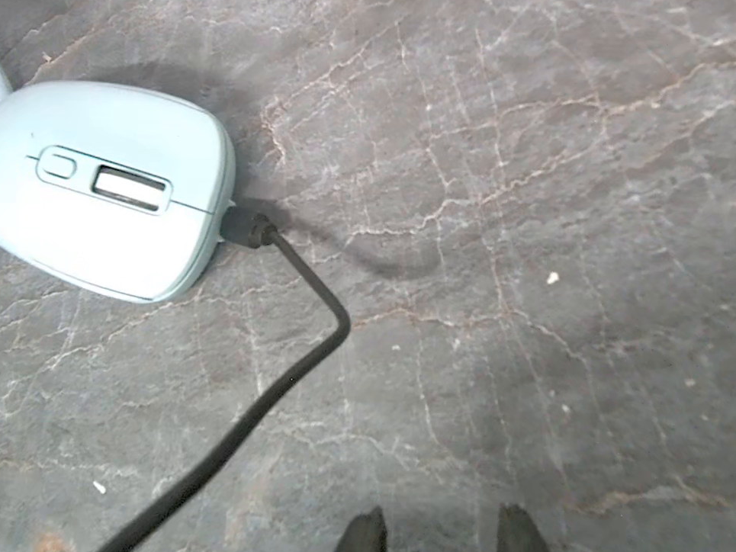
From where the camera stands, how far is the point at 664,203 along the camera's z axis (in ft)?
0.36

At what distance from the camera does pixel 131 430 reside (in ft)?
0.57

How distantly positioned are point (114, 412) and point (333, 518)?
0.08 metres

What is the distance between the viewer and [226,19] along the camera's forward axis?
7.38 inches

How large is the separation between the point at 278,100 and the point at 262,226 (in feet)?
0.13

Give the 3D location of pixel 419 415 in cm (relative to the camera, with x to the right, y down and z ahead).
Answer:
(1.4, 3.2, 13.0)

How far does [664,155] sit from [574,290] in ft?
0.12

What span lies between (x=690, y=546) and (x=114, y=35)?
24.6 centimetres

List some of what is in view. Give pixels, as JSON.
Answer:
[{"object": "thin black cable", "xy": [294, 376]}]

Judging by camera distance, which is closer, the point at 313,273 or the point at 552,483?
the point at 552,483

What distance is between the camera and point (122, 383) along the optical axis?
17.9 centimetres

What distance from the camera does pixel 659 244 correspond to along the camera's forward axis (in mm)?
109

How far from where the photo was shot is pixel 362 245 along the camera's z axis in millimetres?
146

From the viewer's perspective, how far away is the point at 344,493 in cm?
13.6

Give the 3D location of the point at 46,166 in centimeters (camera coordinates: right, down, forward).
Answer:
(-8.8, -2.9, 15.7)

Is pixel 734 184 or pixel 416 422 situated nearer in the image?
pixel 734 184

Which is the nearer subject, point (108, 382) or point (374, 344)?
point (374, 344)

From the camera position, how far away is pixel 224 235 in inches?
6.59
